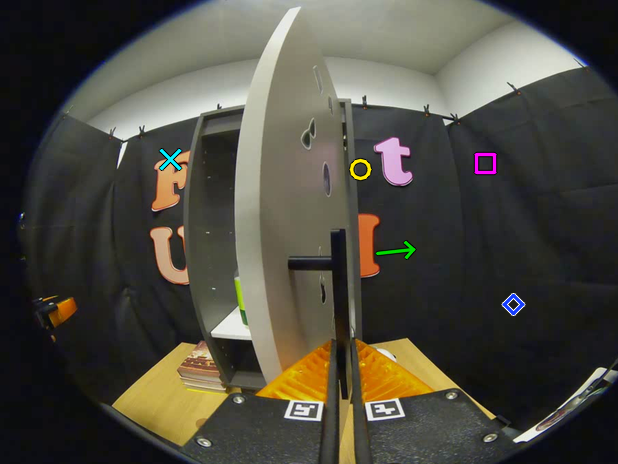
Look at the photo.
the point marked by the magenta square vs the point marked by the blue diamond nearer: The point marked by the blue diamond.
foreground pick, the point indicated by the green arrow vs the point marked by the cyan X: The point indicated by the green arrow.
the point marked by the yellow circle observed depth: 43 centimetres.
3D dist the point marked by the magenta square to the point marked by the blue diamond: 36 centimetres.
